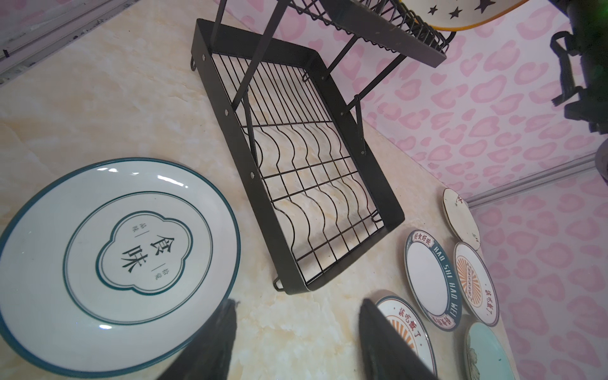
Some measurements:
Q: Estimate depth: point [150, 228]. Roughly is fine. Say it as you would aloud.
A: two hundred forty-four millimetres
Q: Please tell me the depth of point [533, 20] as seen from the camera. Roughly is fine. Say it as you would aloud.
A: four hundred forty-one millimetres
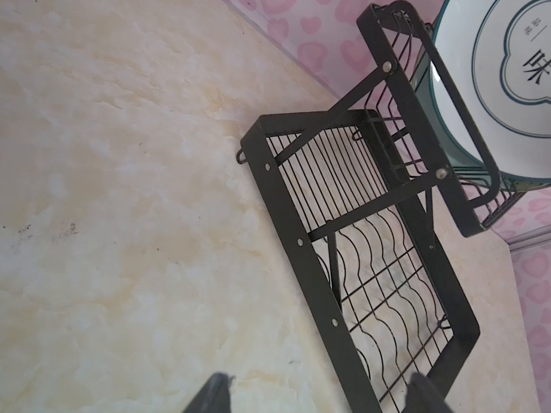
Q: Estimate depth: point [274, 233]. Roughly is fine. Say it as you would aloud.
A: four hundred forty-two millimetres
Q: Please tell me the depth of point [430, 103] as seen from the camera. Roughly is fine. Say it as you would aloud.
A: two hundred fifty-seven millimetres
